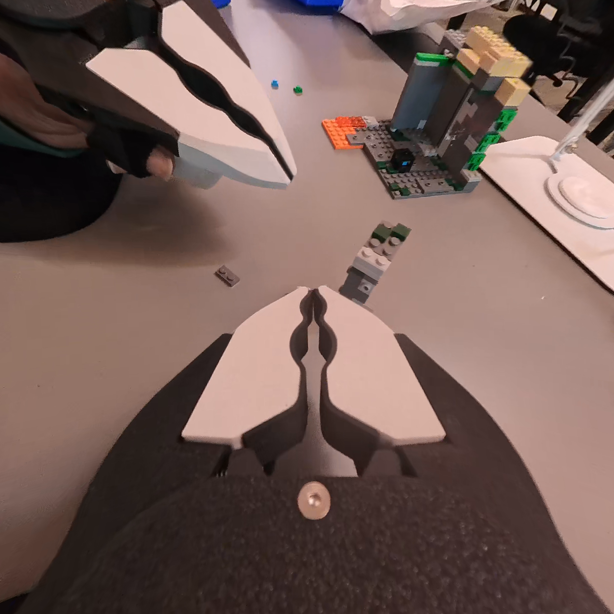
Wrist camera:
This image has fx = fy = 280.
How much distance separates the camera from the point at <572, 369>? Answer in inches. Maybe 7.8 inches.
How much distance separates the camera from the point at <189, 318>? Answer in inches. Maybe 7.0 inches.
How much distance separates the camera from the point at <35, 287>? Answer in inches. Maybe 6.9 inches.
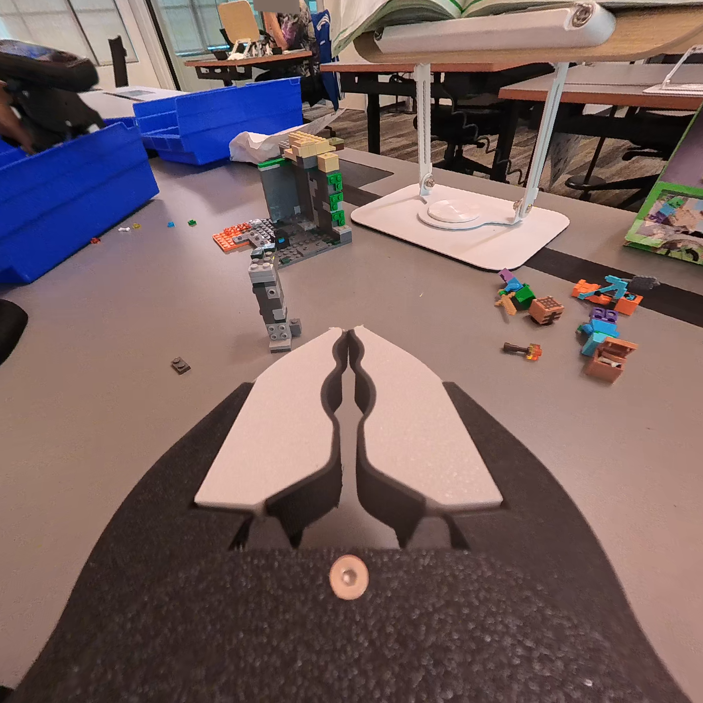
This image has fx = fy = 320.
How much distance separates the camera from the point at <405, 223>? Answer in inches. Maybe 15.4 inches.
How much distance separates the camera from the point at <170, 516>? Answer in inches. Maybe 2.4 inches.
How much distance separates the camera from the point at <446, 2>? Answer in inches. Maybe 10.3 inches.
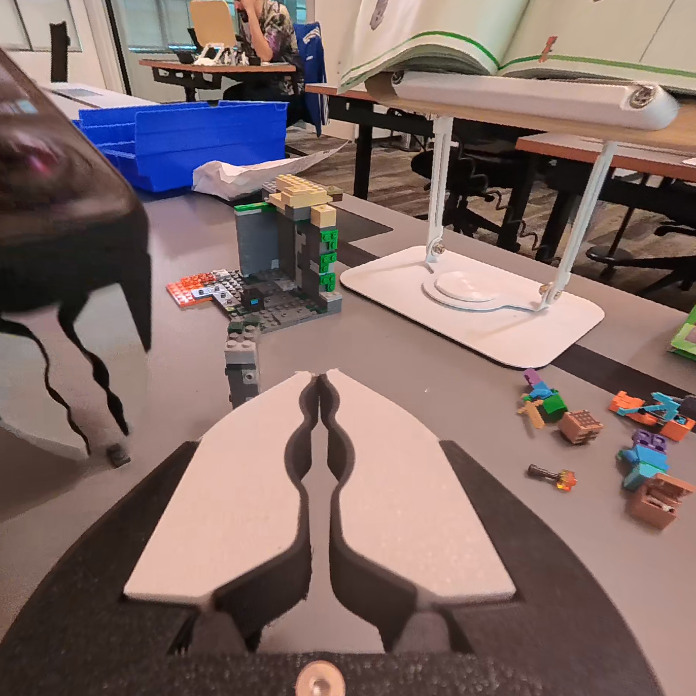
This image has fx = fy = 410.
How much distance separates the camera from the point at <280, 573>? Answer in inches. Maybe 2.5 inches.
How much distance separates the camera from the point at <485, 406>? Answer in inches. Maybe 11.5 inches.
How much distance separates the camera from the point at <549, 452>? Answer in inches. Maybe 10.2 inches.
